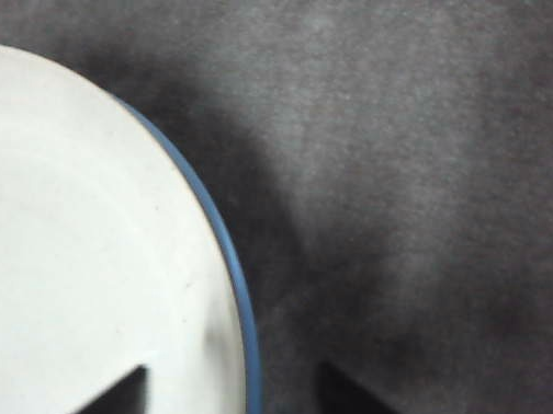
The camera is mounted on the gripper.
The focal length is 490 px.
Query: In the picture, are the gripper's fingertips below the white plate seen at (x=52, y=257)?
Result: Yes.
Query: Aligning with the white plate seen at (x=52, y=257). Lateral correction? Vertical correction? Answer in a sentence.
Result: To line the gripper up with the white plate, it should move 2.3 inches to the left and 0.6 inches up.
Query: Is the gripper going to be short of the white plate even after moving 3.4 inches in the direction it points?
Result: no
